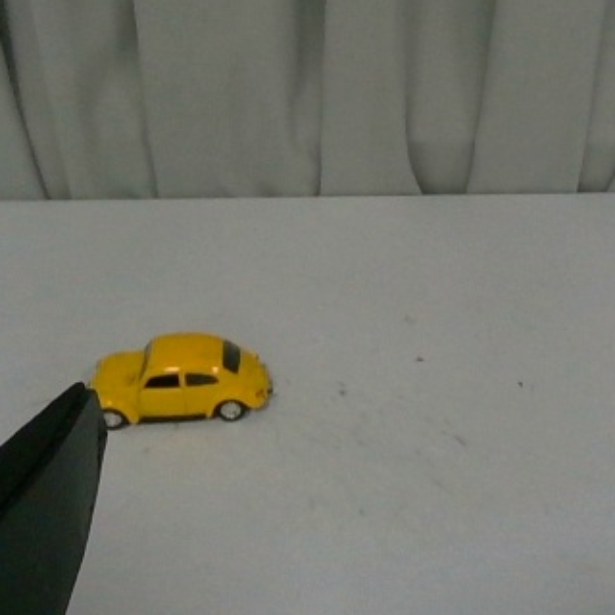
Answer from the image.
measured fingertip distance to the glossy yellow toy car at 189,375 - 0.31 m
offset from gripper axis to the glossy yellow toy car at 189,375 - left by 0.07 m; down by 0.20 m
